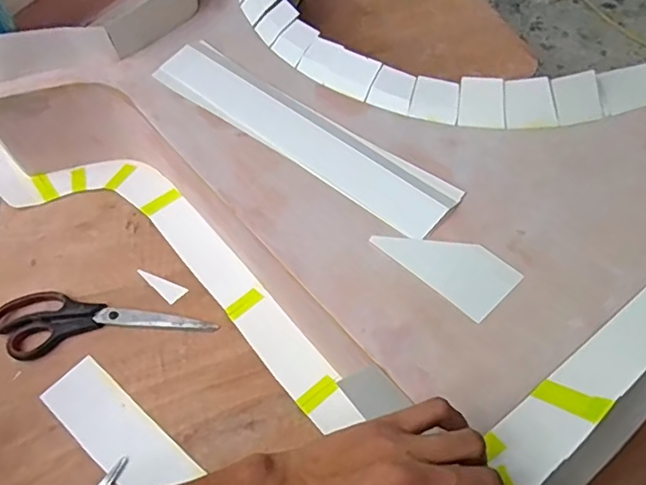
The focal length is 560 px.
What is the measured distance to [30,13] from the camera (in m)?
0.747

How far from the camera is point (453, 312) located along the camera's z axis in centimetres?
43.7

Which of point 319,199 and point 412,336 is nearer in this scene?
point 412,336

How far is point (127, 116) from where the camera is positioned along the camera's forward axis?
0.681 meters

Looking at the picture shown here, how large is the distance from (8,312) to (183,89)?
308mm

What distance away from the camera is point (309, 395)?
0.541 m

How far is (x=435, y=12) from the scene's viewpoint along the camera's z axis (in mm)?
889

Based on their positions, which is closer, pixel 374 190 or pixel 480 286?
pixel 480 286

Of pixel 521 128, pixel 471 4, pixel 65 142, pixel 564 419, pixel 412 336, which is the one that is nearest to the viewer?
pixel 564 419

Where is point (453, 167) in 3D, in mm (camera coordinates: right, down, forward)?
(122, -70, 520)

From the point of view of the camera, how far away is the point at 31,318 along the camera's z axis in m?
0.601

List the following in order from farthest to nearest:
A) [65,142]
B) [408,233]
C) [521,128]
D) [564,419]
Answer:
1. [65,142]
2. [521,128]
3. [408,233]
4. [564,419]

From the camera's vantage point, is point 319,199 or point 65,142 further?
point 65,142

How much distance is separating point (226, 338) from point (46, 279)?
0.230m

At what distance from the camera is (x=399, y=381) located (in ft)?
1.345

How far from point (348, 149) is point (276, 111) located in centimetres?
8.5

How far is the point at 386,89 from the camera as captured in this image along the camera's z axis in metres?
0.573

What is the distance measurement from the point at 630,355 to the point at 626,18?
1130mm

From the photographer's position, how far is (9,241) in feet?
2.211

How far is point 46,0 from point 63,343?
1.575 feet

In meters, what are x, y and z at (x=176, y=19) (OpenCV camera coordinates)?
(-0.176, -0.268, 0.668)

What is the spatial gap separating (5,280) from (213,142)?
30.4 centimetres

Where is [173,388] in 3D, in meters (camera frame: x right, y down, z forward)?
(-0.150, 0.146, 0.559)
